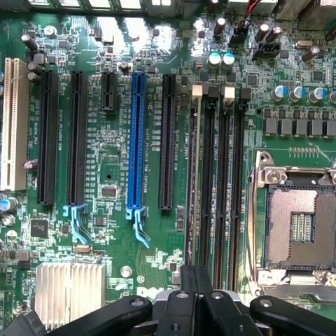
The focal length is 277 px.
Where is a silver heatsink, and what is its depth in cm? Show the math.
Location: (69, 293)
Edges: (35, 295), (105, 297)
Size in the image = sqrt((105 - 35)^2 + (297 - 295)^2) = 70 px
True size: about 4.7 cm
Distance = focal length * true size / size in the image = 277 * 4.7 / 70 = 18.6 cm
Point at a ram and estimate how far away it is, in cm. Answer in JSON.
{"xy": [193, 181], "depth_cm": 19.2}
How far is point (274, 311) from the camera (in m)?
0.088
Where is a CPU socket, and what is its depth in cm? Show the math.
Location: (299, 227)
Edges: (301, 269), (303, 185)
Size in the image = sqrt((303 - 301)^2 + (269 - 185)^2) = 84 px
True size: about 5.9 cm
Distance = focal length * true size / size in the image = 277 * 5.9 / 84 = 19.5 cm
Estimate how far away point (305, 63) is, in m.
0.193
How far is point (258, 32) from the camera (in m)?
0.185
